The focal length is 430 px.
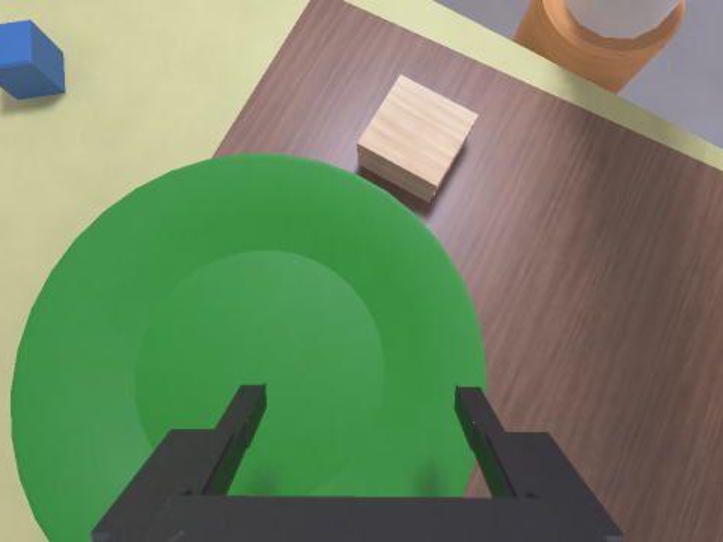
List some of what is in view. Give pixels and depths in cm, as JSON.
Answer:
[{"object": "plate", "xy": [247, 312], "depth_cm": 24.2}, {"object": "block", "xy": [414, 137], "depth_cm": 23.8}]

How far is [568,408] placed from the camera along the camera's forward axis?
236 millimetres

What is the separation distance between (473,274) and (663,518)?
6.38 inches

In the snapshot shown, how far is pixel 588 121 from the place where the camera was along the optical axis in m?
0.27

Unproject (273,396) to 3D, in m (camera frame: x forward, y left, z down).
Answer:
(0.234, 0.048, 0.069)

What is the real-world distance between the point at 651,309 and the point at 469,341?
0.381 feet

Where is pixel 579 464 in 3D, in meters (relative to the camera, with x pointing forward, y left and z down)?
(0.231, -0.118, 0.105)

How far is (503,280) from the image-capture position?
0.819 feet

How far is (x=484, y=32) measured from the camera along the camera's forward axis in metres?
0.28

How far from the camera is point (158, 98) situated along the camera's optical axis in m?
0.27

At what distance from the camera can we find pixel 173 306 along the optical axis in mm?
243

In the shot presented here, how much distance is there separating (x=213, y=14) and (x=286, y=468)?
0.29 meters

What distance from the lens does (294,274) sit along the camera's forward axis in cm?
24.6

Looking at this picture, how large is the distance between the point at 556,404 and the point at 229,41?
0.985 feet

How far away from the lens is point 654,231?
0.26 meters
